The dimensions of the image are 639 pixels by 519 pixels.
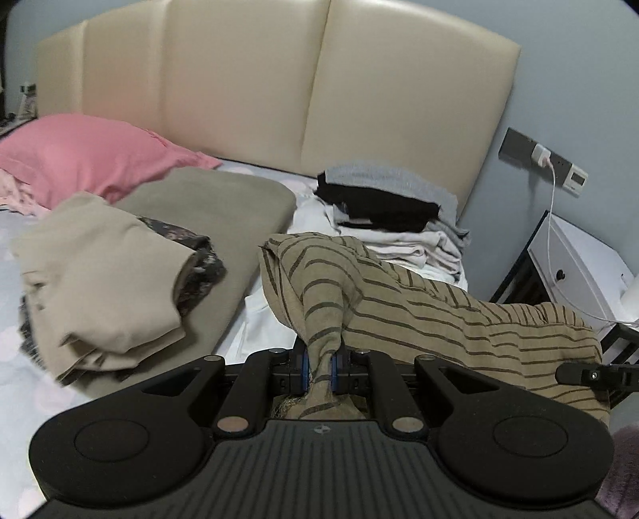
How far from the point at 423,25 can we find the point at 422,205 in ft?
1.477

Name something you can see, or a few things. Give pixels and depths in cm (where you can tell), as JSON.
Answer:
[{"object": "pink pillow", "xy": [80, 156], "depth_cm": 43.7}, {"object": "cream headboard", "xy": [280, 80], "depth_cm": 61.9}, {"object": "white nightstand", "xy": [579, 264]}, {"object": "olive cushion", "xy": [224, 200], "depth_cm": 49.2}]

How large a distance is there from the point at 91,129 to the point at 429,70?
31.72 inches

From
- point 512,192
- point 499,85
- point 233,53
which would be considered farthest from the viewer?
point 512,192

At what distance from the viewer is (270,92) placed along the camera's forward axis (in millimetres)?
642

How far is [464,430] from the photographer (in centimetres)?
5.3

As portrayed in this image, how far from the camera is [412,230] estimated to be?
421 millimetres

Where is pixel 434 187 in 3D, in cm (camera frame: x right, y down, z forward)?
(21.9, -14.9, 54.5)

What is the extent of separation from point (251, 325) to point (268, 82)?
23.68 inches

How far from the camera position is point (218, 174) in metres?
0.557

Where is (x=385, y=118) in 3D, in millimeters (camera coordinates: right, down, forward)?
(147, -340, 630)

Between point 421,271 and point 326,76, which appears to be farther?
point 326,76

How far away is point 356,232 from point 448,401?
367 millimetres

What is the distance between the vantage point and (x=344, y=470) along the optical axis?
4.6cm

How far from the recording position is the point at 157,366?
261 mm

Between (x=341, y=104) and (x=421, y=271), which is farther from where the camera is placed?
(x=341, y=104)

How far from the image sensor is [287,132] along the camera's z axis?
0.699 meters

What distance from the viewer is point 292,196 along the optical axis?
0.569 meters
